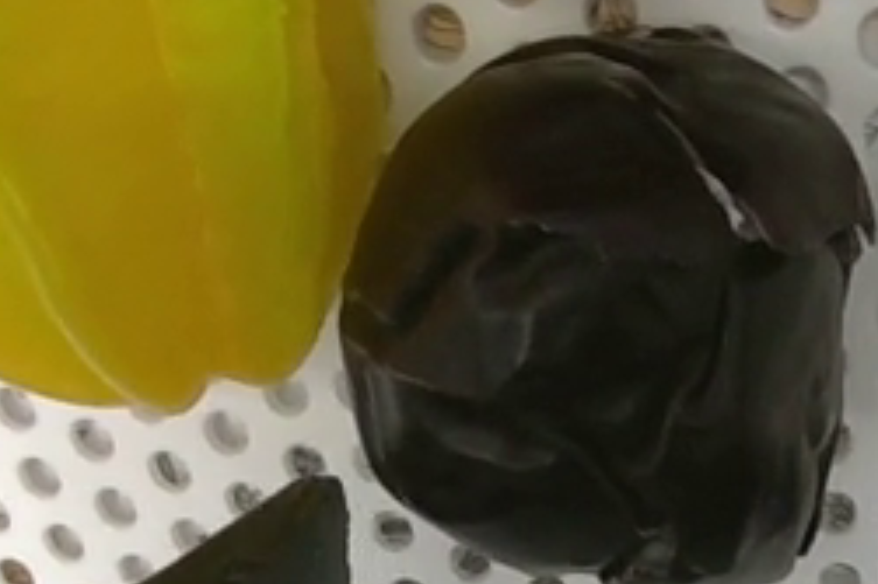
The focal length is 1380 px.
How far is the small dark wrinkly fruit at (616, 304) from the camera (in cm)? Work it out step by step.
Real size ≈ 4.6 cm
Edges: (353, 264), (840, 339)
Apparent size = √((840 − 353)² + (339 − 264)²) = 493 px
Depth = focal length × real size / apparent size = 1380 × 4.6 / 493 = 12.9 cm
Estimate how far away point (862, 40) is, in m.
0.16
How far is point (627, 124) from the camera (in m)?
0.12
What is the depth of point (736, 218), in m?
0.12
